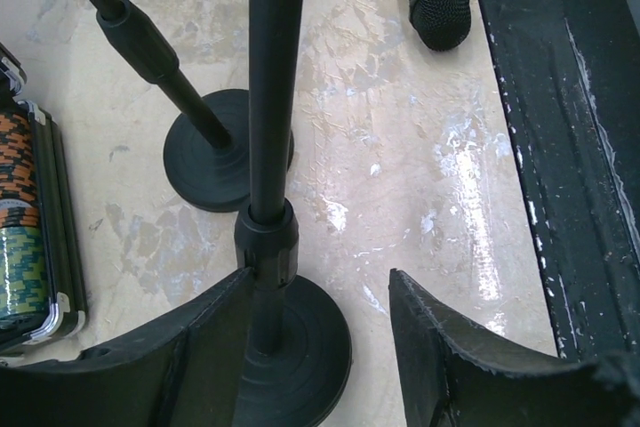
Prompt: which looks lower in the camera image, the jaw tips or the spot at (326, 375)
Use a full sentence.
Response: In the camera image, the spot at (326, 375) appears lower than the jaw tips.

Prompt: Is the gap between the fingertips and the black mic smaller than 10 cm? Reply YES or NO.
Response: NO

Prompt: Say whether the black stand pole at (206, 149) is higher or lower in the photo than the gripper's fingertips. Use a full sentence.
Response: In the photo, the black stand pole at (206, 149) appears higher than the gripper's fingertips.

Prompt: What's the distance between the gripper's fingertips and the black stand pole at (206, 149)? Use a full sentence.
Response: Right now, the black stand pole at (206, 149) is 20.5 cm from the gripper tips.

